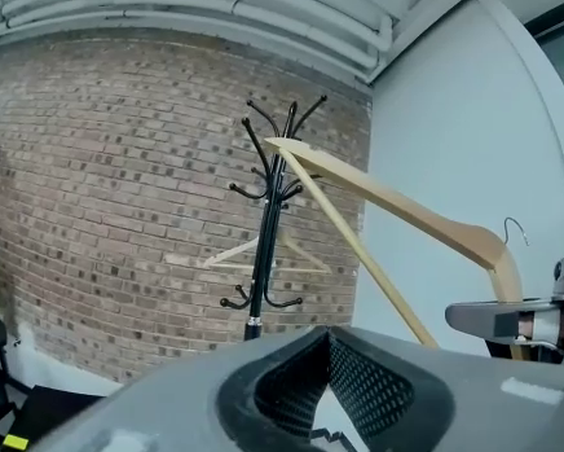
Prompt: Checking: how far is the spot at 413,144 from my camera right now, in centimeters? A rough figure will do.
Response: 81

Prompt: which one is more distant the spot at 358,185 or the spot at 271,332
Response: spot at 271,332

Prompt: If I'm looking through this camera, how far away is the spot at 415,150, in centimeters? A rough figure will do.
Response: 80

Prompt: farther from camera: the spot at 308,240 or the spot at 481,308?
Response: spot at 308,240

